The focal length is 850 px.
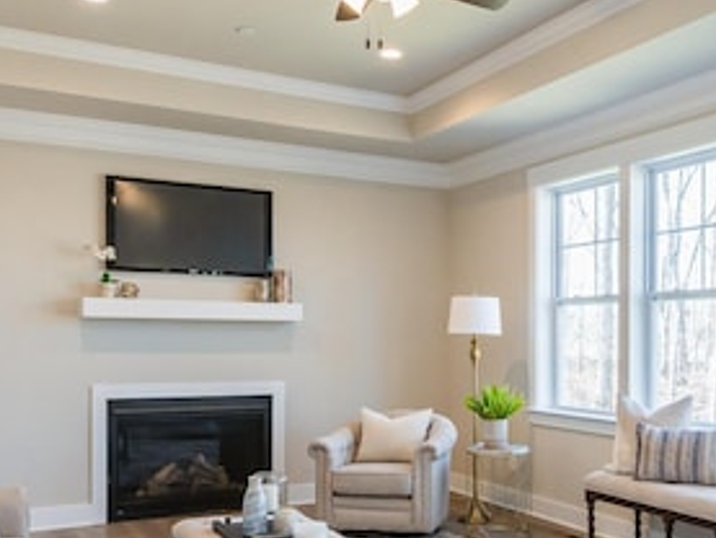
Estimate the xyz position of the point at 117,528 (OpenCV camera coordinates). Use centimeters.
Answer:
(-160, 177, 589)

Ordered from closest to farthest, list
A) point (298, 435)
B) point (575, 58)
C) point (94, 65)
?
point (575, 58) → point (94, 65) → point (298, 435)

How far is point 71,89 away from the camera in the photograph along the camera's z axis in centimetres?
564

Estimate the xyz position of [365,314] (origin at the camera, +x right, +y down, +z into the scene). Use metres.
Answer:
(0.09, 0.39, 7.07)

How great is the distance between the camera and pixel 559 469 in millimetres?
5876

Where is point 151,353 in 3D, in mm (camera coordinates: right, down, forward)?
(-1457, 625, 6366)

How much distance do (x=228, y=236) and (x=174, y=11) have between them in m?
1.96

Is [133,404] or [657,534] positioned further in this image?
[133,404]

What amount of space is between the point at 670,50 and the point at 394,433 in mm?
3027

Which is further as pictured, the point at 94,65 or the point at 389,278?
the point at 389,278

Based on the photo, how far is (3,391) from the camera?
5969mm

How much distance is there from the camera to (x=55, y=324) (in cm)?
614

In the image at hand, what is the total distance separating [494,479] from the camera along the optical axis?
21.5 ft

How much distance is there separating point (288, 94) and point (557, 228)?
216cm

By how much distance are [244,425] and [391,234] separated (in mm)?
1981

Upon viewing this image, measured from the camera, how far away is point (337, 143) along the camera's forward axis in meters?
6.64

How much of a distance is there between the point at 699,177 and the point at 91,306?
4071mm

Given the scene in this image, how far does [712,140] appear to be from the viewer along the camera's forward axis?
4.81m

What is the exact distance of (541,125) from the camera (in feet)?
19.4

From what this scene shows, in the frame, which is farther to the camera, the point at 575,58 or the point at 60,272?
the point at 60,272

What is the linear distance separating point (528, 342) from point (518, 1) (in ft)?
8.66

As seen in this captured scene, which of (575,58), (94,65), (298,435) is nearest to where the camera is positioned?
(575,58)

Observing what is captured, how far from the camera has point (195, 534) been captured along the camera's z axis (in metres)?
3.72
